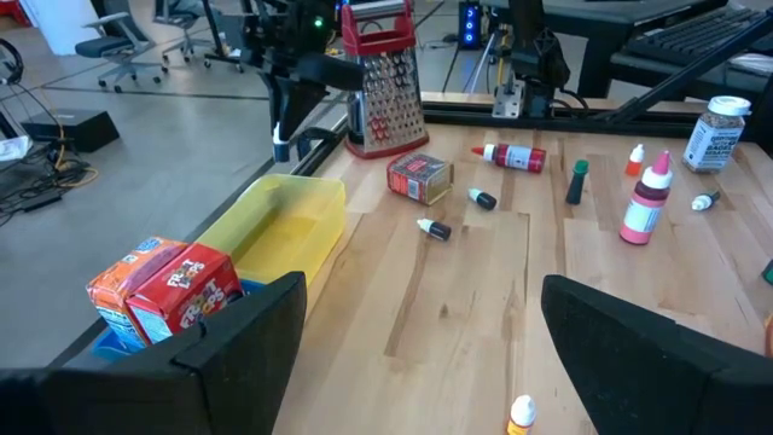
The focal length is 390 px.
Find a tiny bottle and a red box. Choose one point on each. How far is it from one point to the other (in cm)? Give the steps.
Tiny bottle: at (650, 191), depth ≈ 39.1 cm
Red box: at (189, 290), depth ≈ 30.3 cm
Difference in the image plane ≈ 42.8 cm
Depth difference = 39.1 - 30.3 = 8.8 cm
Total distance = √(difference in the image plane² + depth difference²) = √(42.8² + 8.8²) = 43.7 cm
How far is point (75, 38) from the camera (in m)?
3.437
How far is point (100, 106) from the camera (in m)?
2.889
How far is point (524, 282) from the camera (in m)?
0.400
